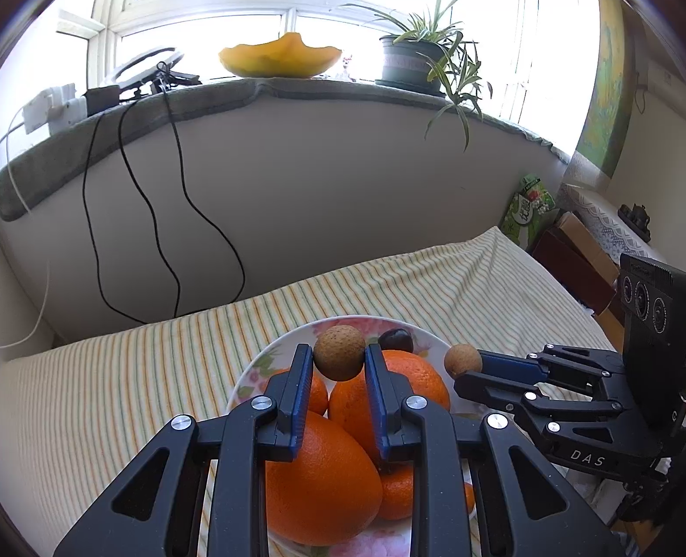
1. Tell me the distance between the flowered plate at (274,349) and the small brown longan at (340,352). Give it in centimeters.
Looks like 8.0 centimeters.
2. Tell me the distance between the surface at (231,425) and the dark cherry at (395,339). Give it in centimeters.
Looks like 13.5 centimeters.
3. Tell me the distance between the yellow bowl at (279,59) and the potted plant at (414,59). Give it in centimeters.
Looks like 26.5 centimeters.
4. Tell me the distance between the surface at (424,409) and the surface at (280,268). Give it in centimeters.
Looks like 41.7 centimeters.
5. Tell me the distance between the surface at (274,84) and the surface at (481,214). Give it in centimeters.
Looks like 61.5 centimeters.
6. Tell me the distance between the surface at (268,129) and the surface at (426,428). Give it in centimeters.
Looks like 34.9 centimeters.
